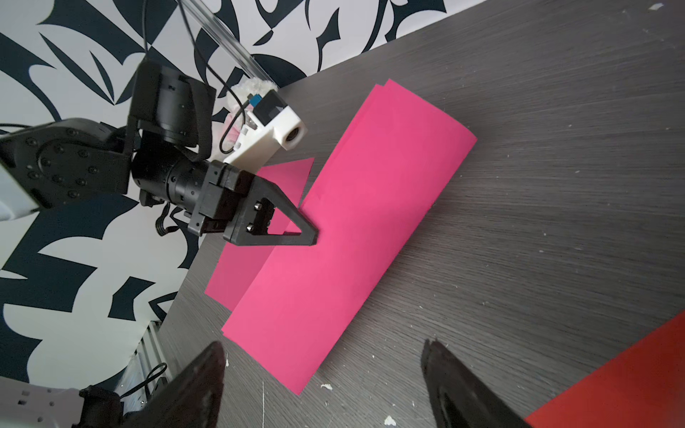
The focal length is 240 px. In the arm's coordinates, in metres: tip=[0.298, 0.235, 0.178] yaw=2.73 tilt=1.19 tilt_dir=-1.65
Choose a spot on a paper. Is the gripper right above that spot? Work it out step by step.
Paper: at (351, 229)
Going straight down, the gripper lands at: (454, 376)
Offset right in the image ≈ -0.042 m
Offset up in the image ≈ 0.108 m
Image right, in the arm's axes = (cos(yaw), sin(yaw)) = (cos(2.73), sin(2.73)) = (-0.916, 0.400)
Image up, in the arm's axes = (-sin(yaw), cos(yaw)) = (-0.400, -0.916)
Move = offset right × image right + offset up × image up = -0.042 × (-0.916, 0.400) + 0.108 × (-0.400, -0.916) = (-0.005, -0.116) m
New position = tip + move = (0.298, 0.235) + (-0.005, -0.116) = (0.293, 0.119) m
Length of the move = √((-0.005)² + (-0.116)²) = 0.116 m
Lined up (within 0.02 m)? 0.116 ≥ 0.02, so no
